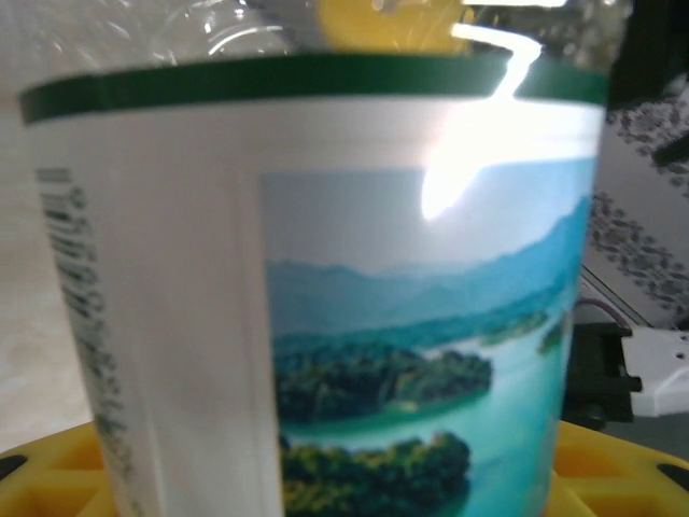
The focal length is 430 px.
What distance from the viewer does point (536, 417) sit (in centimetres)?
6.1

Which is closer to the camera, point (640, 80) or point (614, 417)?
point (640, 80)

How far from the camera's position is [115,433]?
5.9 centimetres

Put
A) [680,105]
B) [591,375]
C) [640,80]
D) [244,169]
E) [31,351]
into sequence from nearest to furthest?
[244,169] < [640,80] < [31,351] < [591,375] < [680,105]

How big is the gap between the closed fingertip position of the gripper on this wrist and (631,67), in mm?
124

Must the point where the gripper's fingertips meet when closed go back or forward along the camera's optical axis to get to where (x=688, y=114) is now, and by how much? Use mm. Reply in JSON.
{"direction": "forward", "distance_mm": 387}

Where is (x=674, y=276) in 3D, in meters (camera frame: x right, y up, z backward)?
(0.492, -0.021, -0.611)

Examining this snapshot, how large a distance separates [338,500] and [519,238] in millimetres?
40

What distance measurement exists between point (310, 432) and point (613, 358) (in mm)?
388

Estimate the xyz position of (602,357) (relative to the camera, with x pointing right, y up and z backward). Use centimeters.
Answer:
(22.6, -8.1, -35.7)

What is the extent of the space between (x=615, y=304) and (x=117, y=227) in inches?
30.64

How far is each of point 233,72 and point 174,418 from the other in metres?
0.042

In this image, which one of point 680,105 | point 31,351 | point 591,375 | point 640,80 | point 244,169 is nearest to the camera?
point 244,169

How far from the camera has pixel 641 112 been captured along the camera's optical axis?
0.502 metres

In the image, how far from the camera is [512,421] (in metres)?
0.057

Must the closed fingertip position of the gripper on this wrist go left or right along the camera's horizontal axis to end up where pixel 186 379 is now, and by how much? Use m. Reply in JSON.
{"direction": "left", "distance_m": 0.019}

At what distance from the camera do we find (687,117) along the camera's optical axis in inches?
19.05

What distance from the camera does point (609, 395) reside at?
338mm

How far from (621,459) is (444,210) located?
0.165 feet

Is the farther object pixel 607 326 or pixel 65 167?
pixel 607 326

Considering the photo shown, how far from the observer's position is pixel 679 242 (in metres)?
0.577

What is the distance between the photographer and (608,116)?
52.3cm

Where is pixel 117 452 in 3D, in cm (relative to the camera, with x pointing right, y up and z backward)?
(-3.1, -2.7, -5.9)

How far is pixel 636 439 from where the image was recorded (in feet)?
1.701

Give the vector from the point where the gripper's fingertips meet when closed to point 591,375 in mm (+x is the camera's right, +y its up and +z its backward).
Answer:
(212, -61, -257)

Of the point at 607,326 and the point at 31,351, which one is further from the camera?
the point at 607,326
